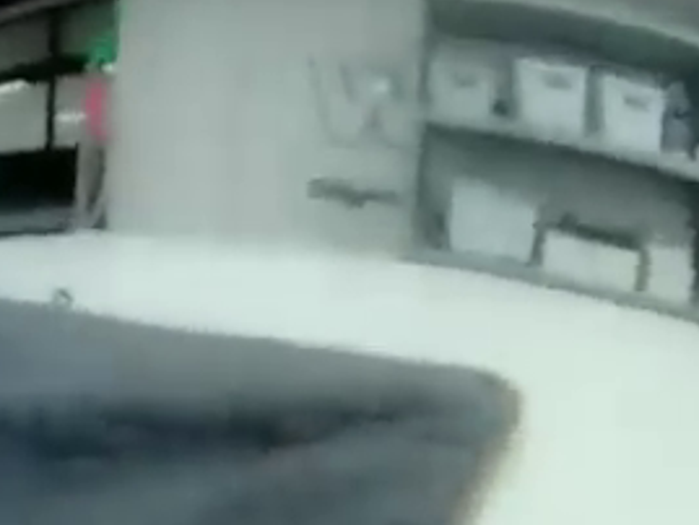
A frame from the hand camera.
What's the additional depth of point (79, 81) compared with the shelves at (627, 191) (feet)? Just the number.
Answer: 3.1
Quick one: point (528, 256) or point (279, 128), which is farther out from the camera?
Answer: point (279, 128)
Give me the depth of point (120, 42). Measure in feet. Just the number.
Answer: 9.3
i need the depth for point (448, 133)
Measure in feet. Just the number.
Answer: 8.9
Let me know whether point (466, 344) is farther from the camera than 3 ft.
Answer: No
